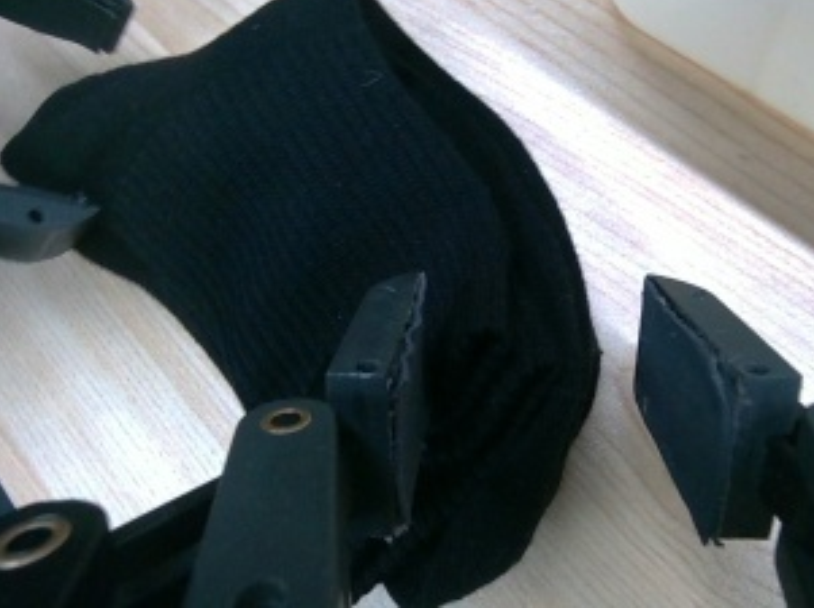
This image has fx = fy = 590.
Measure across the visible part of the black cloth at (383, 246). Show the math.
Physical size: about 7.5 cm
Edges: (227, 376), (515, 138)
Apparent size = sqrt((515 - 227)^2 + (376 - 138)^2) = 374 px
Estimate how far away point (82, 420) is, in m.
0.157
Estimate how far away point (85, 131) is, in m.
0.121
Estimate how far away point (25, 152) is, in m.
0.135
